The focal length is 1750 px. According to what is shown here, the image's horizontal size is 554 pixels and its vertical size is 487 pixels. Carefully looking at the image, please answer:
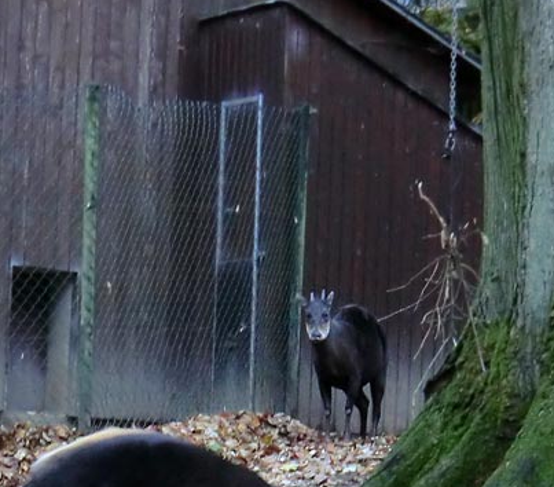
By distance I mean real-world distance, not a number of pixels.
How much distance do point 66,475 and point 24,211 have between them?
9.20 meters

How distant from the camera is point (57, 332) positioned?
15809 millimetres

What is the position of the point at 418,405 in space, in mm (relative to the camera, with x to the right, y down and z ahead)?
(1442, 1646, 17720)

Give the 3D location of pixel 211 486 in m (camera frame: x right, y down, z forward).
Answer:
(-0.26, 0.96, 6.88)

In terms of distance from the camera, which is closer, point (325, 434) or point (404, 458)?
point (404, 458)

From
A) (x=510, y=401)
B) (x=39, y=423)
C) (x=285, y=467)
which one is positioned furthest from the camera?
(x=39, y=423)

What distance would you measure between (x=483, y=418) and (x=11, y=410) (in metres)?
7.32

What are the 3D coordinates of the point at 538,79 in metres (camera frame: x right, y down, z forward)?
(1.36, -0.86, 9.09)

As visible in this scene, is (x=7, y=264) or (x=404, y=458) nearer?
(x=404, y=458)

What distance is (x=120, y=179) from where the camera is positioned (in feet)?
51.5

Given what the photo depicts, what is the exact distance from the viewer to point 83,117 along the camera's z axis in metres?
15.6

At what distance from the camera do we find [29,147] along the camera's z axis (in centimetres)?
1564

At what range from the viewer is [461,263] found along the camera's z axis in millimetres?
10443

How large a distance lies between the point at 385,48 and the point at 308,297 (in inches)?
152

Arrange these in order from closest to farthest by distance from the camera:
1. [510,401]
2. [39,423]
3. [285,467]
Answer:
[510,401] < [285,467] < [39,423]

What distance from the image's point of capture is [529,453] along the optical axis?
8.47 m

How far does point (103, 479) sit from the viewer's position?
666cm

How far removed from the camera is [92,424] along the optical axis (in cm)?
1497

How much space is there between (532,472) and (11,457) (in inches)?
250

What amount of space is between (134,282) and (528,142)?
23.6 ft

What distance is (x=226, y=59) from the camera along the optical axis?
17331mm

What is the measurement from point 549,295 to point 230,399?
23.9 ft

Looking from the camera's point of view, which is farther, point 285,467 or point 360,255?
point 360,255
